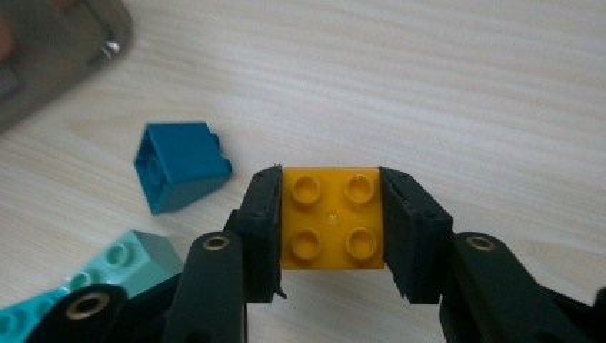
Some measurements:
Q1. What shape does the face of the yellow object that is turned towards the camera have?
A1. It is roughly square.

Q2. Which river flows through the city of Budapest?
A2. The Danube

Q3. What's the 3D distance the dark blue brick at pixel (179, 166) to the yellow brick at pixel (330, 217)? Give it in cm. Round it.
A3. 7 cm

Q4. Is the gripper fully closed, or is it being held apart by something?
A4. The gripper's jaws are held partly open by the toy brick gripped between them.

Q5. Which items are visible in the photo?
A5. The photo shows a yellow brick, a dark blue brick, pale teal and turquoise bricks, part of a grey container, a black gripper and a wooden surface.

